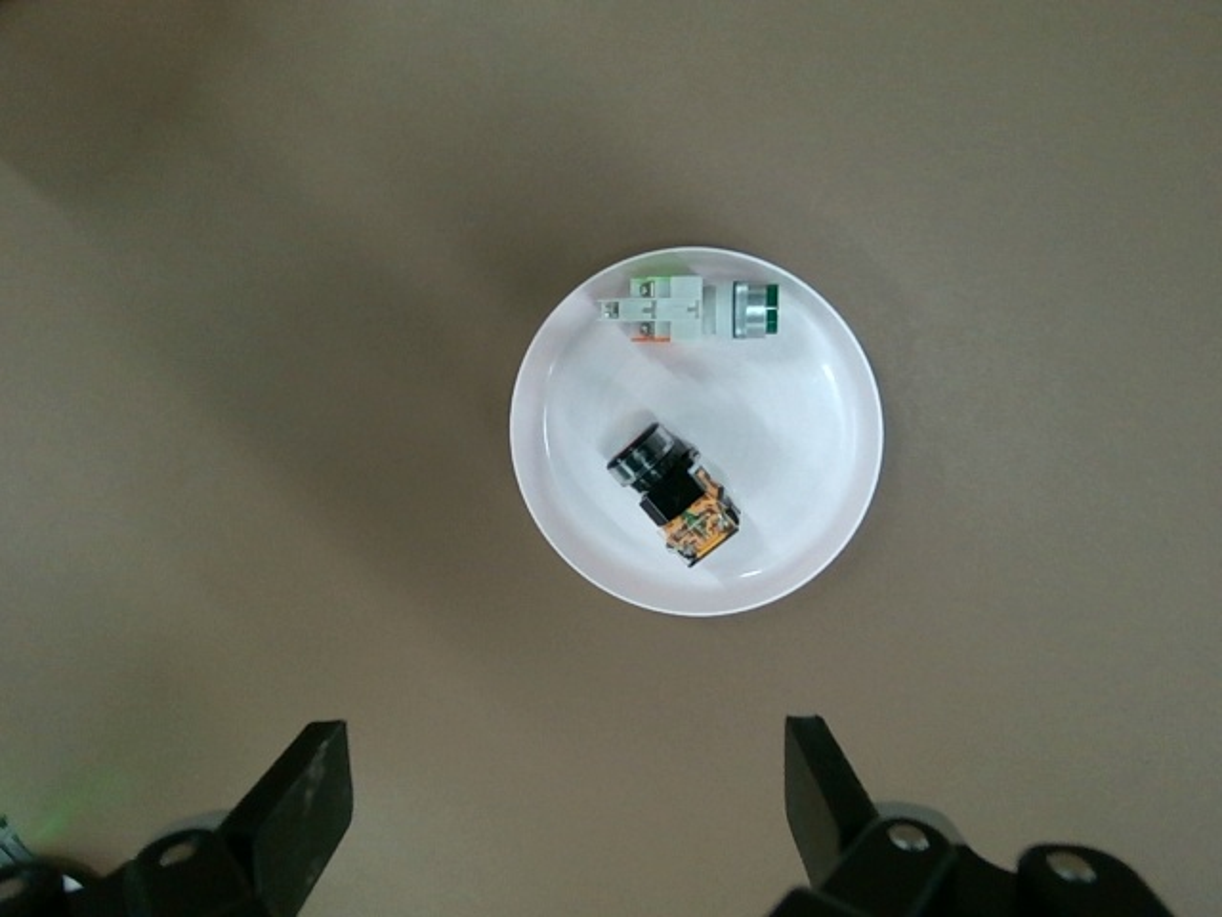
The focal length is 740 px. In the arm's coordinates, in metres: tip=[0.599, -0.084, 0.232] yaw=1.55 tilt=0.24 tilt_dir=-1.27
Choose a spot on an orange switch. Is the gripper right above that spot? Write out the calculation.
Orange switch: at (676, 497)
Spot straight below the gripper: (686, 503)
Offset right in the picture ~ -0.004 m
Offset up in the picture ~ 0.003 m
Picture right, in the arm's axes = (cos(yaw), sin(yaw)) = (cos(1.55), sin(1.55)) = (0.021, 1.000)
Picture up, in the arm's axes = (-sin(yaw), cos(yaw)) = (-1.000, 0.021)
Move = offset right * picture right + offset up * picture up = -0.004 * (0.021, 1.000) + 0.003 * (-1.000, 0.021) = (-0.003, -0.004) m
Target = tip + move = (0.599, -0.084) + (-0.003, -0.004) = (0.596, -0.088) m
Distance to move = sqrt((-0.003)**2 + (-0.004)**2) = 0.005 m
Lined up (within 0.02 m)? 0.005 < 0.02, so yes
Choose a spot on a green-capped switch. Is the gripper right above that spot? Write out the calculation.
Green-capped switch: at (688, 306)
Spot straight below the gripper: (686, 503)
Offset right in the picture ~ 0.002 m
Offset up in the picture ~ 0.094 m
Picture right, in the arm's axes = (cos(yaw), sin(yaw)) = (cos(1.55), sin(1.55)) = (0.021, 1.000)
Picture up, in the arm's axes = (-sin(yaw), cos(yaw)) = (-1.000, 0.021)
Move = offset right * picture right + offset up * picture up = 0.002 * (0.021, 1.000) + 0.094 * (-1.000, 0.021) = (-0.094, 0.004) m
Target = tip + move = (0.599, -0.084) + (-0.094, 0.004) = (0.505, -0.080) m
Distance to move = sqrt((-0.094)**2 + 0.004**2) = 0.094 m
Lined up (within 0.02 m)? 0.094 >= 0.02, so no
